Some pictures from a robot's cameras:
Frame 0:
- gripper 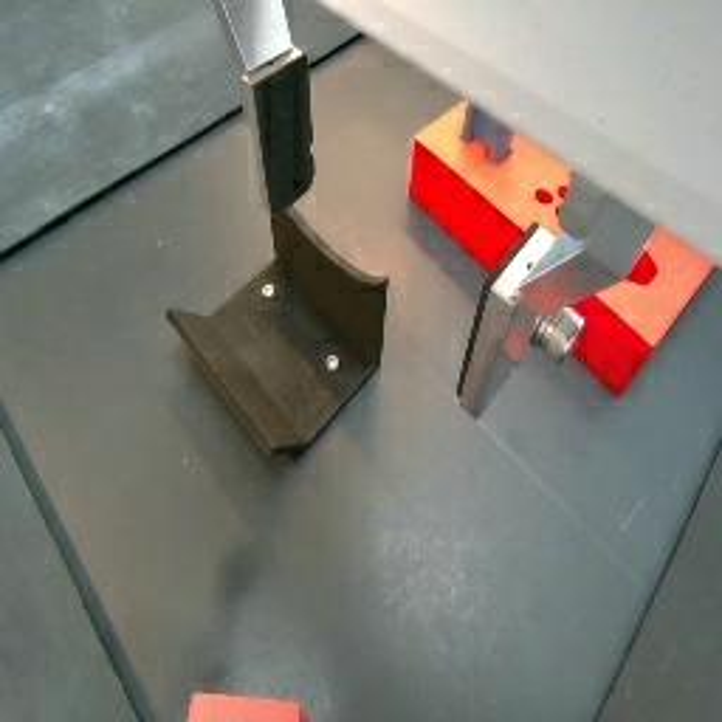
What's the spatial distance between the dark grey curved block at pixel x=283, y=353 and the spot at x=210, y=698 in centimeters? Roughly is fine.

Taking depth into account, the dark grey curved block at pixel x=283, y=353 and the spot at x=210, y=698 are 20 cm apart.

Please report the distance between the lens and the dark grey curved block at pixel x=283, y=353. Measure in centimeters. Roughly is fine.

The camera is separated from the dark grey curved block at pixel x=283, y=353 by 34 cm.

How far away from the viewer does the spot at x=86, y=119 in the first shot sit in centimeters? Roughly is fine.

Along the camera's viewing axis, the spot at x=86, y=119 in the first shot is 41 cm out.

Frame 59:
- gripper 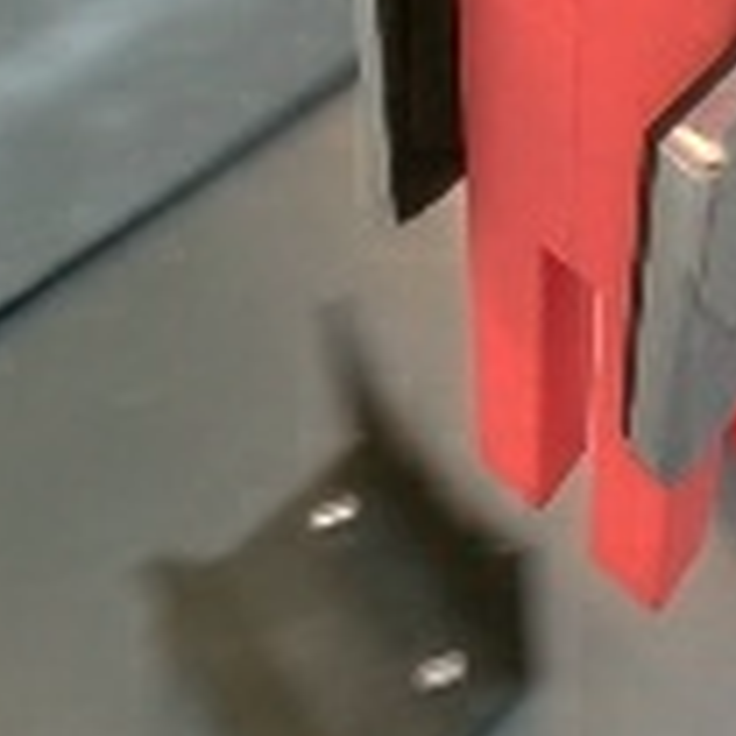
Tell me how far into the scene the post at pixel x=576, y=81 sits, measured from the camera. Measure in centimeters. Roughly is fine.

The post at pixel x=576, y=81 has a depth from the camera of 13 cm.

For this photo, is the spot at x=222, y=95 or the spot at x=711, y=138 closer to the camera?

Comparing the spot at x=222, y=95 with the spot at x=711, y=138, the nearer to the camera is the spot at x=711, y=138.

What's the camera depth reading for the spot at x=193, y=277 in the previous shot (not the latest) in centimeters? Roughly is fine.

The distance between the lens and the spot at x=193, y=277 in the previous shot (not the latest) is 38 cm.

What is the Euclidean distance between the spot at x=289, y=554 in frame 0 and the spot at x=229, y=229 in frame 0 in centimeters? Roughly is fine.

The vector from the spot at x=289, y=554 in frame 0 to the spot at x=229, y=229 in frame 0 has a length of 24 cm.

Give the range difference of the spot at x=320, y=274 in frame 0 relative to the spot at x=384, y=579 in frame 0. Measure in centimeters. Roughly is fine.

The range offset of the spot at x=320, y=274 in frame 0 beyond the spot at x=384, y=579 in frame 0 is 6 cm.

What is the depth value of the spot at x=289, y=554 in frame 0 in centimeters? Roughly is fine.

Relative to the camera, the spot at x=289, y=554 in frame 0 sits at a depth of 28 cm.

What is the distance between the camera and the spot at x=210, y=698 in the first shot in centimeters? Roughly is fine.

Seen from the camera, the spot at x=210, y=698 in the first shot lies at a depth of 16 cm.

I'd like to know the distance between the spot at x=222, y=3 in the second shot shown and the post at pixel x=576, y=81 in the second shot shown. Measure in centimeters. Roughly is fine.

The straight-line distance between the spot at x=222, y=3 in the second shot shown and the post at pixel x=576, y=81 in the second shot shown is 51 cm.

